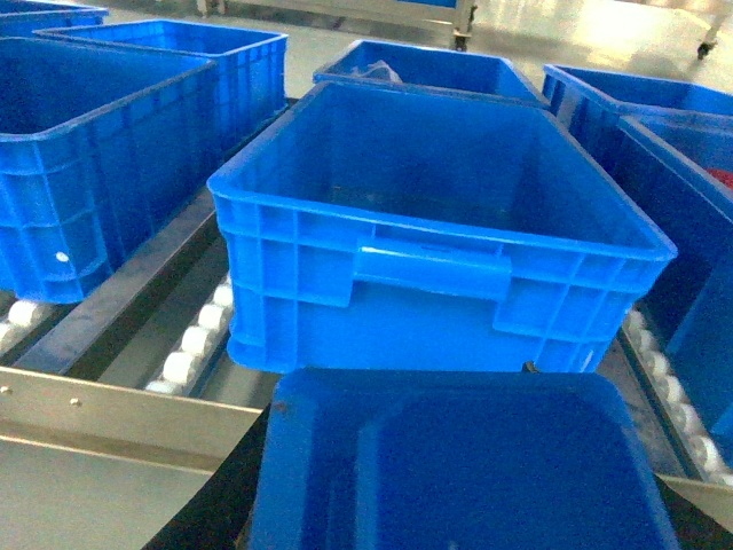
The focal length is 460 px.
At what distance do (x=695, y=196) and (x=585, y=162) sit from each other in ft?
0.386

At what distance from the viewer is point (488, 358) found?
0.360 m

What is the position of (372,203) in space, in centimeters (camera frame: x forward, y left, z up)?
(70.3, 0.6, 12.5)

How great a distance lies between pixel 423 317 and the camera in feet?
1.125

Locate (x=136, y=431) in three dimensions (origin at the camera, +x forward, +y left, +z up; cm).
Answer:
(36.1, 18.9, -11.6)

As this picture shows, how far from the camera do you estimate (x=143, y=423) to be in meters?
0.356

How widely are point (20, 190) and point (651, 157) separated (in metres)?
0.669

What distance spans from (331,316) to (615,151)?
0.545 m

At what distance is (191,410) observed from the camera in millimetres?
340

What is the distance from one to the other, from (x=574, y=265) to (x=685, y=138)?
519mm

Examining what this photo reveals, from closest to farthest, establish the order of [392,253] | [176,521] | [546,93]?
[176,521], [392,253], [546,93]

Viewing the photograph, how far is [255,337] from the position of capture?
14.92 inches

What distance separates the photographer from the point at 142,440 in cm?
36.6

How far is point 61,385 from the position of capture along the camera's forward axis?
343 mm

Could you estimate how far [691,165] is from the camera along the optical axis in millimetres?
478

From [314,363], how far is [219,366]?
0.107m

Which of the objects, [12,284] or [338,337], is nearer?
[338,337]

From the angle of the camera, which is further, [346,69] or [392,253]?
[346,69]

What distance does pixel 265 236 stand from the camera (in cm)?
31.6

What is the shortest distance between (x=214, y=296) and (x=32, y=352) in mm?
162

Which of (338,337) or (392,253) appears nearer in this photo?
(392,253)

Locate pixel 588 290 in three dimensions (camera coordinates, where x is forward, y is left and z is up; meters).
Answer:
(0.316, -0.145, -0.004)

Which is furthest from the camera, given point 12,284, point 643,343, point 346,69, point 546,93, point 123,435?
point 546,93
